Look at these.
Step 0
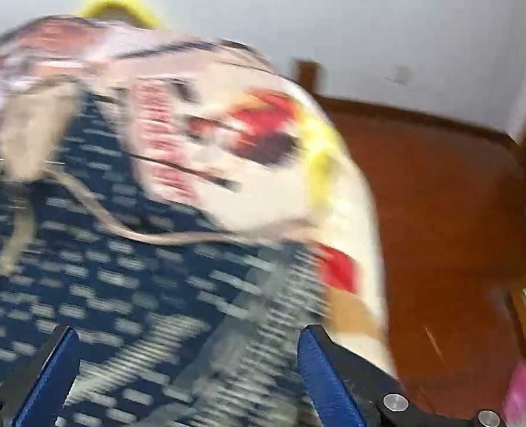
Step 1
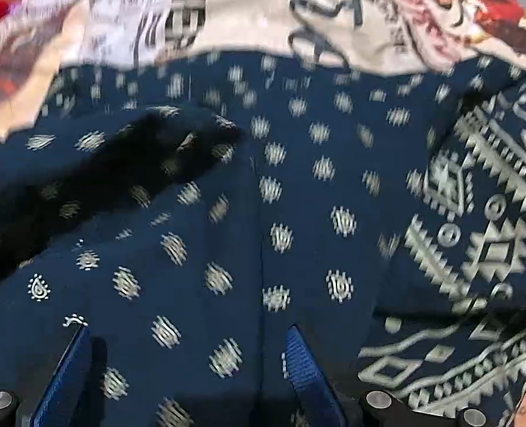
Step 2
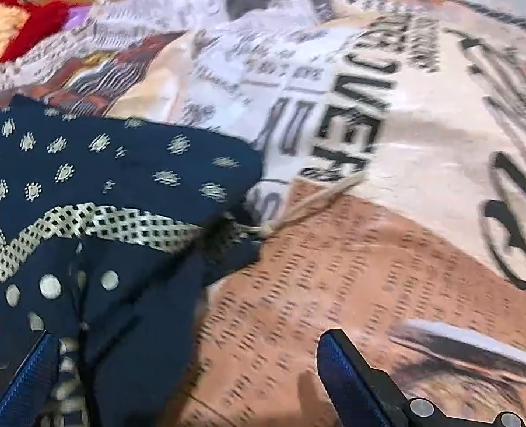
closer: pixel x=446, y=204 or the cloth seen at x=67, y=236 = the cloth seen at x=67, y=236
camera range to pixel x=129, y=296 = 13.8 cm
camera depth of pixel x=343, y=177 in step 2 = 23.1 cm
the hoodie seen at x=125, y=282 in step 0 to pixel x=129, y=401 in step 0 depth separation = 6.9 cm
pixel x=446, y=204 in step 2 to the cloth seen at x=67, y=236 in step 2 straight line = 21.6 cm
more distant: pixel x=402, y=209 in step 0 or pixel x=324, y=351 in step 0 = pixel x=402, y=209 in step 0
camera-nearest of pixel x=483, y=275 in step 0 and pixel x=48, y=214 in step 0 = pixel x=48, y=214 in step 0
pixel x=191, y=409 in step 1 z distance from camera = 9.9 cm
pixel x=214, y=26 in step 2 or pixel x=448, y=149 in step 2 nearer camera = pixel x=448, y=149 in step 2
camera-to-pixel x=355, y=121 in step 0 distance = 164.6 cm
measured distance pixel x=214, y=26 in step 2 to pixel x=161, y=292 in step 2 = 35.4 cm
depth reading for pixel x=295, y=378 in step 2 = 15.8 cm
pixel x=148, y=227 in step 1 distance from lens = 14.1 cm
